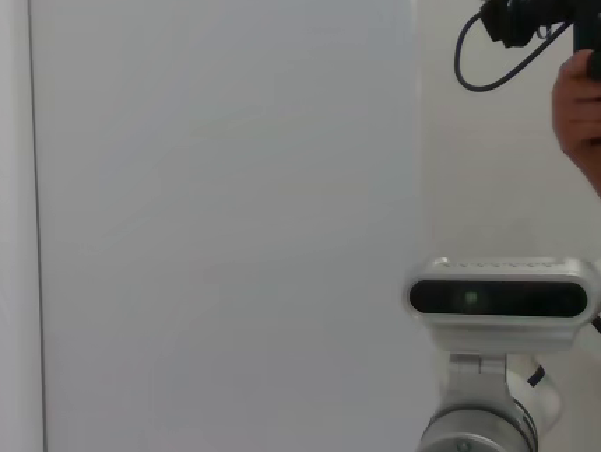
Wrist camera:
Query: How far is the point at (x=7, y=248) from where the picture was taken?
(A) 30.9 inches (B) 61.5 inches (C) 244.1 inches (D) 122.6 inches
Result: A
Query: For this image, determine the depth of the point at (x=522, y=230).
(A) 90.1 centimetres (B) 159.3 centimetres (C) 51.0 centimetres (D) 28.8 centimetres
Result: B
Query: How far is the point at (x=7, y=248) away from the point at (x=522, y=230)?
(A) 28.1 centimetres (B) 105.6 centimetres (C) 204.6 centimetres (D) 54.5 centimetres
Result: B
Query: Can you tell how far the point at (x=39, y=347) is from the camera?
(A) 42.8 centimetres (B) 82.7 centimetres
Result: B
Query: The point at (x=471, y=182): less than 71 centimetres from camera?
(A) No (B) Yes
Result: A
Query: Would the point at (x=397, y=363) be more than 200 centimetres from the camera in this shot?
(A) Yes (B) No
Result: B
